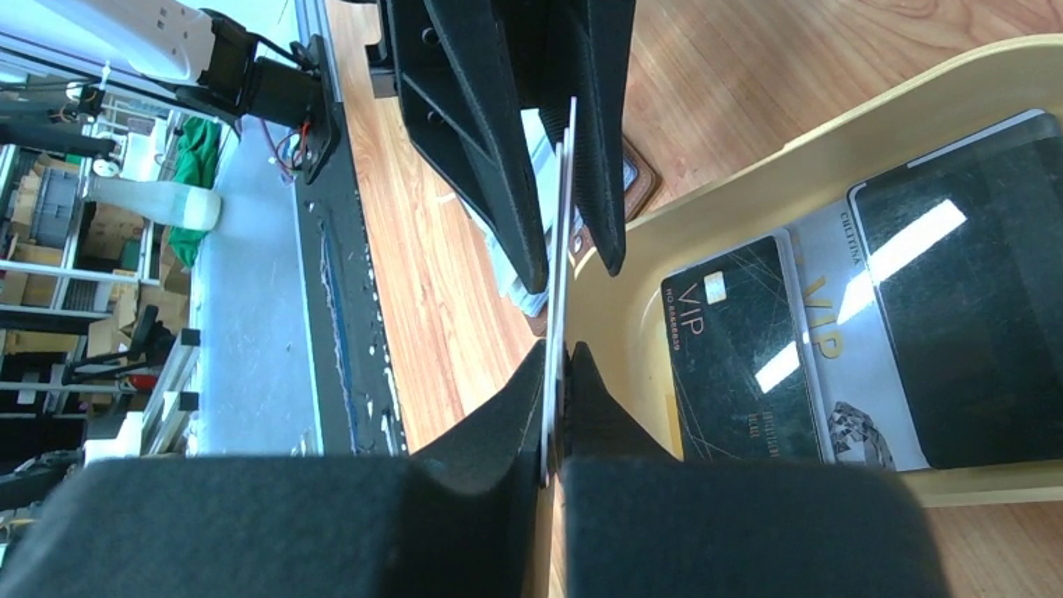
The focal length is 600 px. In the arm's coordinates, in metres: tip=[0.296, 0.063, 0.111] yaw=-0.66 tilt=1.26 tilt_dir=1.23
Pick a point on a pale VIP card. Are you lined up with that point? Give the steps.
Pale VIP card: at (856, 391)
Going straight down, the gripper lands at: (745, 381)
Error right in the image ≈ 0.037 m
Error up in the image ≈ -0.005 m
Image right, in the arm's axes = (cos(yaw), sin(yaw)) = (cos(-0.66), sin(-0.66)) = (0.790, -0.613)
Image up, in the arm's axes = (-sin(yaw), cos(yaw)) = (0.613, 0.790)
Move = error right × image right + error up × image up = 0.037 × (0.790, -0.613) + (-0.005) × (0.613, 0.790) = (0.026, -0.027) m
Goal = tip + move = (0.296, 0.063) + (0.026, -0.027) = (0.322, 0.036) m
Length of the move = √(0.026² + (-0.027)²) = 0.037 m
Lined up (within 0.02 m)? 0.037 ≥ 0.02, so no
